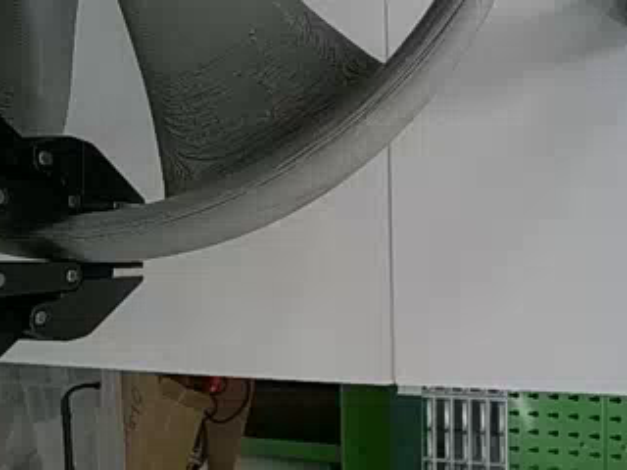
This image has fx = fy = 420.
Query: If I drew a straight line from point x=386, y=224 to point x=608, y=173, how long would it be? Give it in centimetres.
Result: 17.0 centimetres
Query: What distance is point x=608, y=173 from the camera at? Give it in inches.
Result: 12.5 inches
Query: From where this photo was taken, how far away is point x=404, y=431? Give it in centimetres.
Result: 35.5 centimetres
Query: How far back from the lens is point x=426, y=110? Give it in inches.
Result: 13.6 inches
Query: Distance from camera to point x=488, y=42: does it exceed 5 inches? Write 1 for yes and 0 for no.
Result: 1
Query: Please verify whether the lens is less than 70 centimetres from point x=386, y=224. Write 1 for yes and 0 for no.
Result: 1
